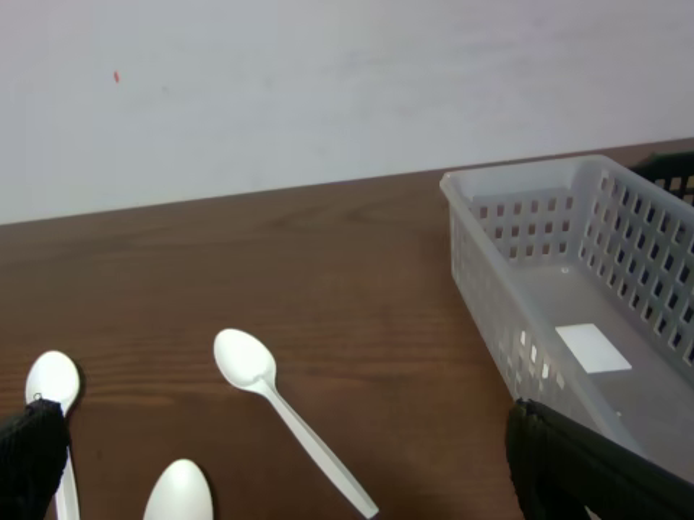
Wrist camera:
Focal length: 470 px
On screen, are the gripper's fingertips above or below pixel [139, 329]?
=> The gripper's fingertips appear below pixel [139, 329] in the image.
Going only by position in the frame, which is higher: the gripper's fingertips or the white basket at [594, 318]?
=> The white basket at [594, 318] is higher in the frame.
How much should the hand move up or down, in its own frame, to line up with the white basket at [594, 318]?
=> Move the gripper 11.4 cm down.
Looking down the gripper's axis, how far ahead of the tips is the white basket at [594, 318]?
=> Approximately 21.4 cm.
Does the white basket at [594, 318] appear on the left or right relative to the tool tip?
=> The answer is right.
